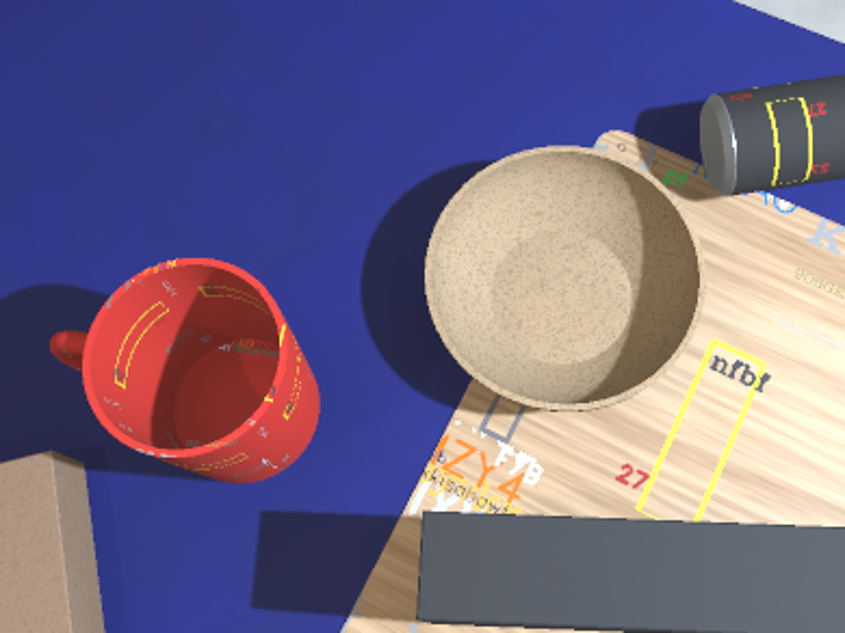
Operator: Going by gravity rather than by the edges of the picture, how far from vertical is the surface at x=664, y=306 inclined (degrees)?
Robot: 47°
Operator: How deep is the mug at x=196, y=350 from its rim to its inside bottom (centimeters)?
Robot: 10.1 centimetres
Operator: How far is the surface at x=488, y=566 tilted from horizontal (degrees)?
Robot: 0°
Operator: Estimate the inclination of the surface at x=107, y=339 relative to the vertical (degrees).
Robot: 2°
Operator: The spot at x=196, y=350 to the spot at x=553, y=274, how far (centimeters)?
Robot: 18.6 centimetres
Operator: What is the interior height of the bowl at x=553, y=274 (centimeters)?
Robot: 3.6 centimetres
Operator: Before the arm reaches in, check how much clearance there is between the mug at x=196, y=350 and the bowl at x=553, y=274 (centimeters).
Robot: 6.3 centimetres
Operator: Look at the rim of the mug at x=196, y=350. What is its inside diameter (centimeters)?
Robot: 7.9 centimetres
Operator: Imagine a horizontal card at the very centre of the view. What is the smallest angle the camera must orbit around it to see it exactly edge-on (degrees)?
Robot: 72°
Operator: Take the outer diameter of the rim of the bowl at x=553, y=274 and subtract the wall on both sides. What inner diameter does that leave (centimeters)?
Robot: 12.9 centimetres
